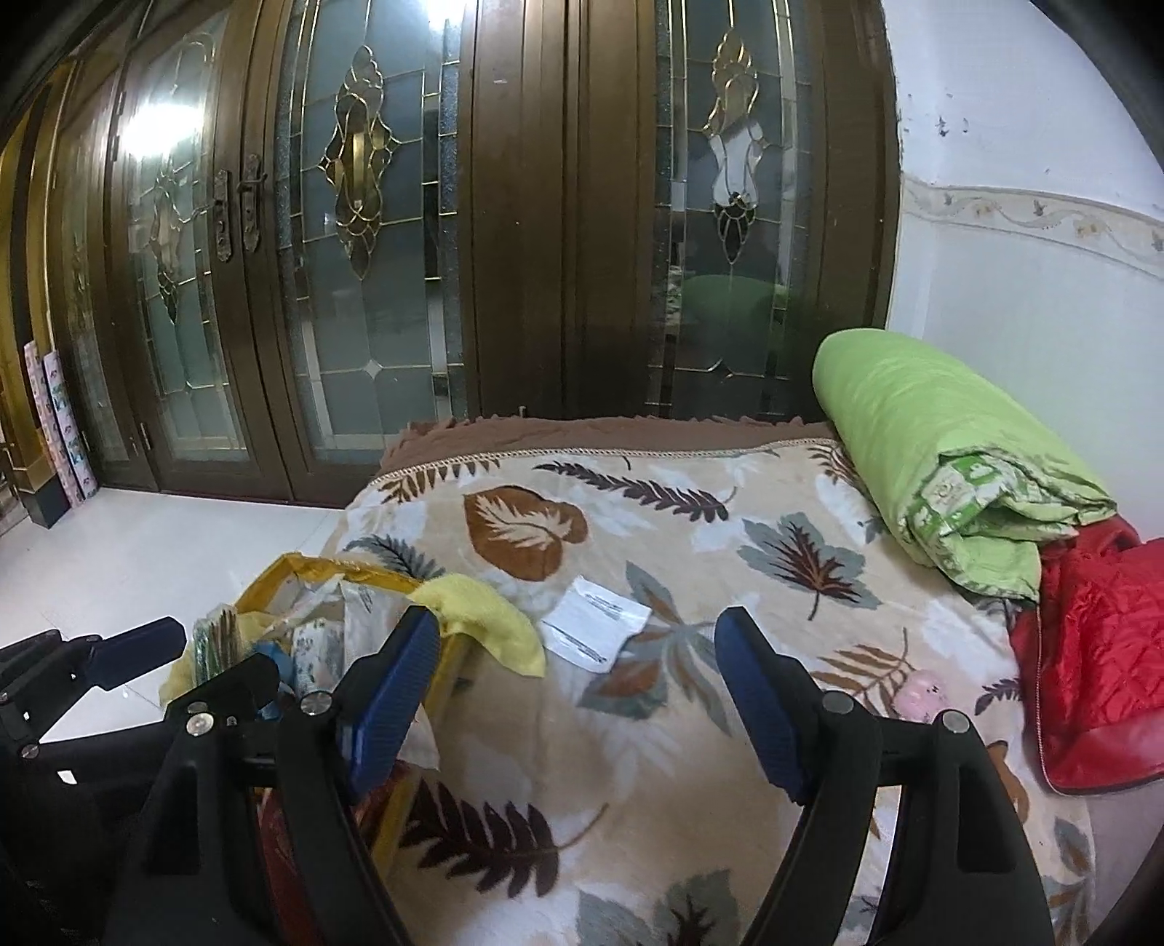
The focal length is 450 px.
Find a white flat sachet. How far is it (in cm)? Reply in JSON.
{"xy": [594, 619], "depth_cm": 33.5}
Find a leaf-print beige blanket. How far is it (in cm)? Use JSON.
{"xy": [655, 728], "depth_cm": 26.5}
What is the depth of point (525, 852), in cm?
19.3
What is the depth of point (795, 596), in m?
0.366
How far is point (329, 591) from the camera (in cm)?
30.3
